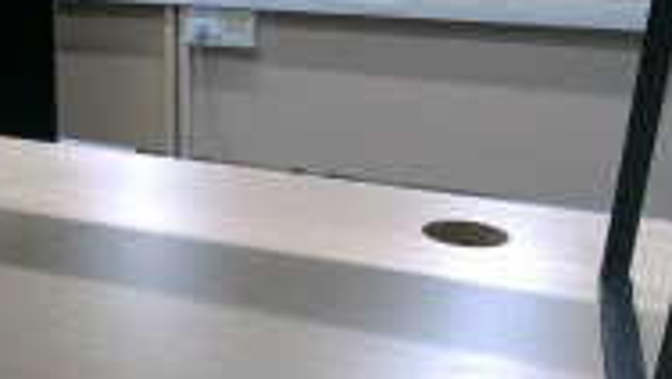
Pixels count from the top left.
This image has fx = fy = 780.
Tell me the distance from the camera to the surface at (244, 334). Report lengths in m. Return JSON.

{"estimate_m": 0.30}

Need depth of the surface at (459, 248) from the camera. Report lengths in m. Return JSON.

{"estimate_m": 0.41}

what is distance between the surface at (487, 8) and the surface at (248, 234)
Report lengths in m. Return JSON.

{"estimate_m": 1.32}

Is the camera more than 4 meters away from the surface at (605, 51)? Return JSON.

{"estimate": false}

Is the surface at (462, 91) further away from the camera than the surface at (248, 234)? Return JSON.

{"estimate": true}

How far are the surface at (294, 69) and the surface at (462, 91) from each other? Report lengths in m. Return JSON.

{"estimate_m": 0.37}

